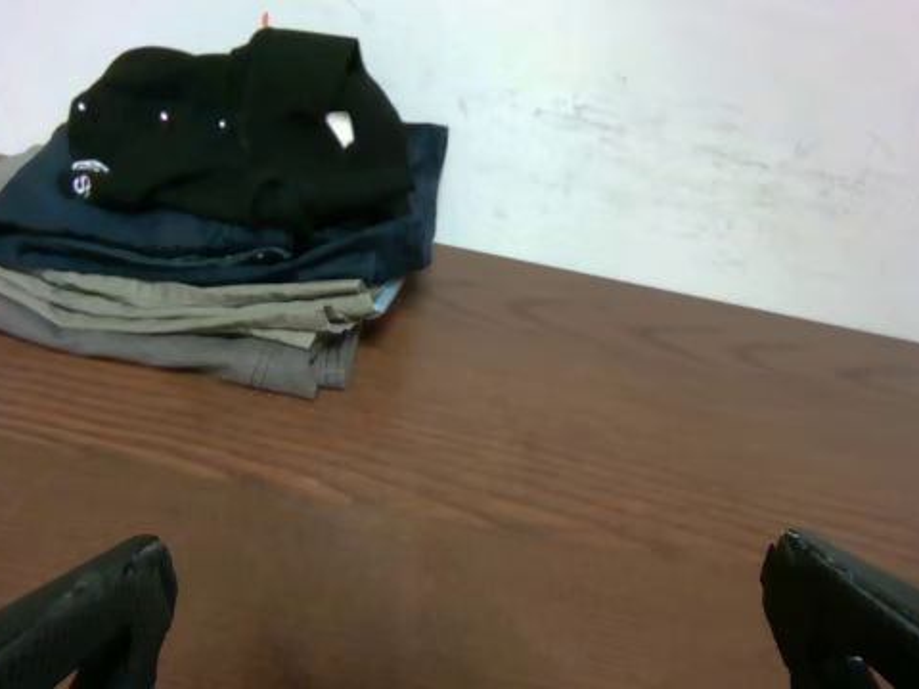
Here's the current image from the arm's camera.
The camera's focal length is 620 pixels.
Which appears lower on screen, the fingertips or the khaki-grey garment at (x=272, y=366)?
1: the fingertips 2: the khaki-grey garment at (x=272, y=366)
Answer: 1
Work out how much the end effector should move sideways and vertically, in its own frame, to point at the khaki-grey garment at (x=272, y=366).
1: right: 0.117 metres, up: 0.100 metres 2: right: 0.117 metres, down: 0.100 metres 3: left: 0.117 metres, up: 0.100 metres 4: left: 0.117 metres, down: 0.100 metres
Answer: 4
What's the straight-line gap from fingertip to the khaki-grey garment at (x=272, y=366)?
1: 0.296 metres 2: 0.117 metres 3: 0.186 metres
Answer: 1
